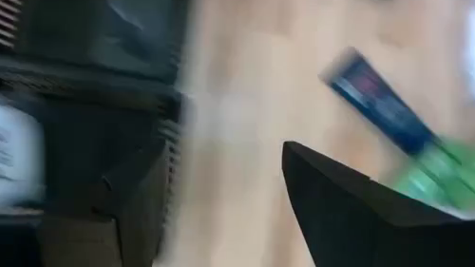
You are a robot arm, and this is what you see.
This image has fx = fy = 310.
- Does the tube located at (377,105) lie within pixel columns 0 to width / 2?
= no
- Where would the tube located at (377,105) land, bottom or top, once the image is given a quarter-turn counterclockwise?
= top
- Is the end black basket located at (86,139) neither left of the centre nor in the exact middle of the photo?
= no
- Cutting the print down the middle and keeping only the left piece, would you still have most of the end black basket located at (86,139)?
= yes
